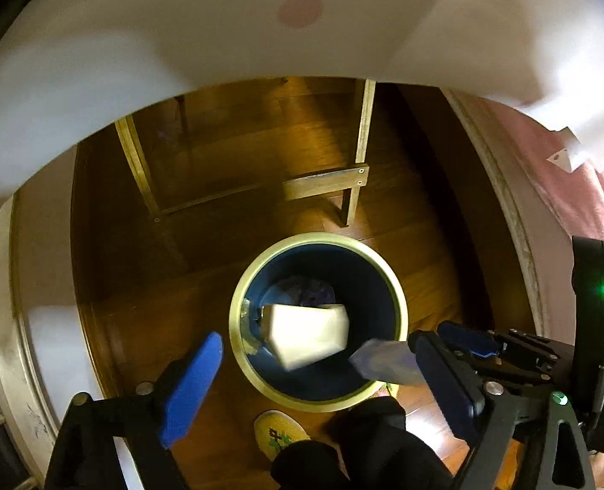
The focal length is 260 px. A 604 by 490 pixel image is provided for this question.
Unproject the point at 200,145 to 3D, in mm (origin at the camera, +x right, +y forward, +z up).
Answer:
(-264, 614, 262)

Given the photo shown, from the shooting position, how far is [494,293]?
499 millimetres

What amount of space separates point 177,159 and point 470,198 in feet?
2.367

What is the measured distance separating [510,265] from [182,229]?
716 mm

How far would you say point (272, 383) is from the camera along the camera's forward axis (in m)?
0.306

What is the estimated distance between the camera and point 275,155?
636mm

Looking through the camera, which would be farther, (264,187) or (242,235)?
(242,235)

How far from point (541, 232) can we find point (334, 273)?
381 millimetres

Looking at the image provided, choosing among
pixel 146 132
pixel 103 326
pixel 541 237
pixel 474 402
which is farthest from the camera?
pixel 146 132

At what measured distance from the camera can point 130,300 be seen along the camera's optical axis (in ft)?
1.627

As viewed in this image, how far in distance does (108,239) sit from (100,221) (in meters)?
0.059

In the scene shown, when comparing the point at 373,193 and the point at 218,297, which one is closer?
the point at 218,297

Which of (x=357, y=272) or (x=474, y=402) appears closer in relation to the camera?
(x=474, y=402)

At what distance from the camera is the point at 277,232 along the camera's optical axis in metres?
0.586

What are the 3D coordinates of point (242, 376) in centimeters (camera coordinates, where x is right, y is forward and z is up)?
(-13.2, 50.4, -27.9)

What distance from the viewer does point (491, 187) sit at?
0.417m

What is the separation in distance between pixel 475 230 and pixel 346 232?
0.317 meters

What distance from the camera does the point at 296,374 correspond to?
389 millimetres

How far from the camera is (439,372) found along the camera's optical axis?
7.9cm

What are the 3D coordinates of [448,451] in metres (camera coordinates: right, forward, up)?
(0.429, 0.507, -0.607)

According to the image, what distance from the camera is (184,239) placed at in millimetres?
548

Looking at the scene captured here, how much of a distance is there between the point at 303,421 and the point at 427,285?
0.453 metres

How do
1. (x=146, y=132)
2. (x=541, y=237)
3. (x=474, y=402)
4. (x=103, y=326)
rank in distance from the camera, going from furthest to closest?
(x=146, y=132) > (x=103, y=326) > (x=541, y=237) > (x=474, y=402)
